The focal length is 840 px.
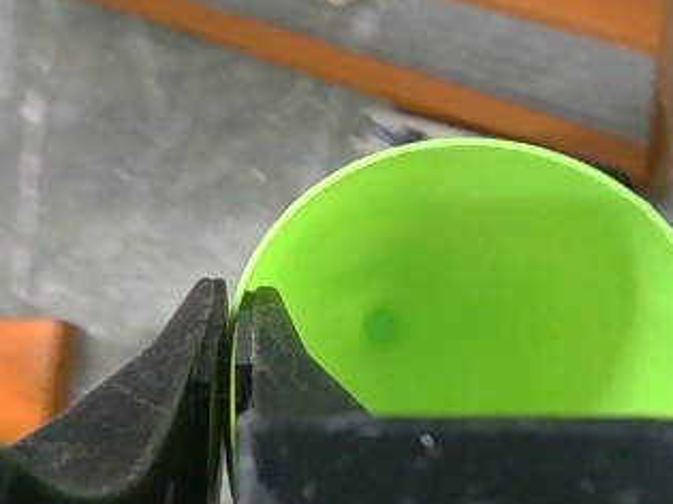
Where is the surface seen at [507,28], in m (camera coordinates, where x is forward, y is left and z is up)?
(0.467, -0.094, 0.124)

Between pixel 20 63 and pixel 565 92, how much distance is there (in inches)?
14.38

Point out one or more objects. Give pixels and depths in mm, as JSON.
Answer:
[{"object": "green bowl", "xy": [492, 291], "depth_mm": 174}]

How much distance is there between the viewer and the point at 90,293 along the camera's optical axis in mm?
500

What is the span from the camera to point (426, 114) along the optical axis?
17.76 inches

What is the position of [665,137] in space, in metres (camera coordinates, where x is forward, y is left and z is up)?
(0.332, -0.127, 0.045)

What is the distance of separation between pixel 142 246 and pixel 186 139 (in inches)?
2.80

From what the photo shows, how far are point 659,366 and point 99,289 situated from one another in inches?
15.73

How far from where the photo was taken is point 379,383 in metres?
0.19

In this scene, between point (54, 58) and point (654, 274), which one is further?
point (54, 58)

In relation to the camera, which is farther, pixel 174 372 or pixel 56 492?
pixel 174 372

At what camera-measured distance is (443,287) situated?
0.18m

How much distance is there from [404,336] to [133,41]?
1.374 ft

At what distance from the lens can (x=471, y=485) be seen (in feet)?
0.11

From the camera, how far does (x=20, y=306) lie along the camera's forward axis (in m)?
0.51

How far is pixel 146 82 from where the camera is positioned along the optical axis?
1.740ft

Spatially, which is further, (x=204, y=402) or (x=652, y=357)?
(x=652, y=357)

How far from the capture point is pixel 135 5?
0.52m
